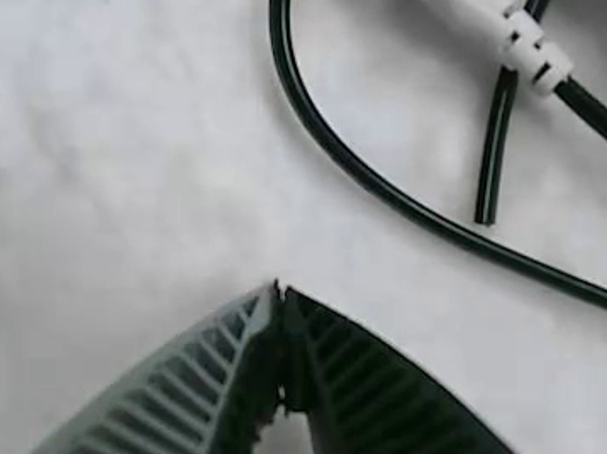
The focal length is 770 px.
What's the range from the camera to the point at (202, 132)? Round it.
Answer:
0.14 metres.
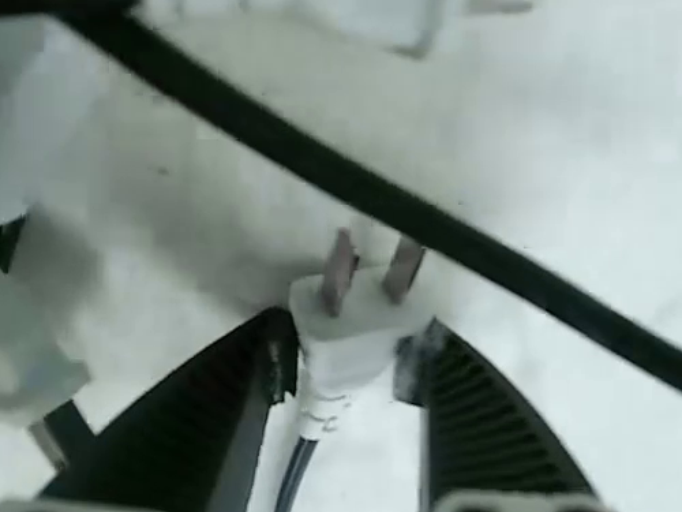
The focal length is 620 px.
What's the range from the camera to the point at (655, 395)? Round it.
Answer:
0.15 metres.
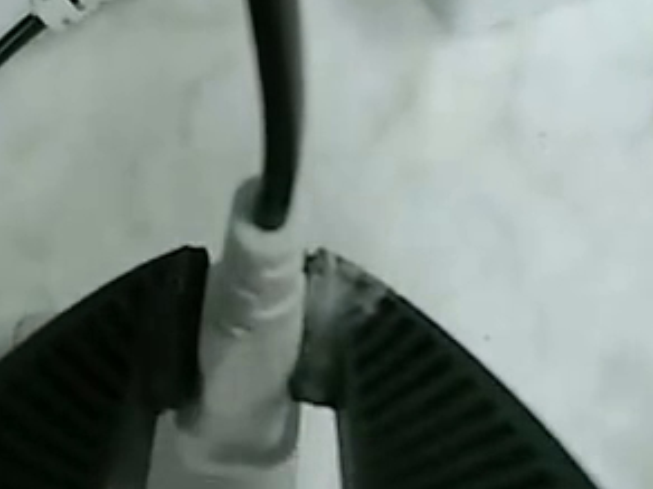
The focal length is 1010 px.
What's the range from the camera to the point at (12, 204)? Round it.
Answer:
0.18 metres.
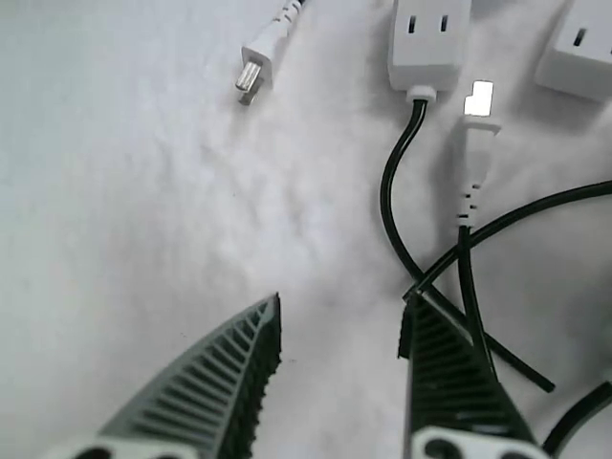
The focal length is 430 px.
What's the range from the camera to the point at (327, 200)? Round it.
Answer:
0.16 metres.
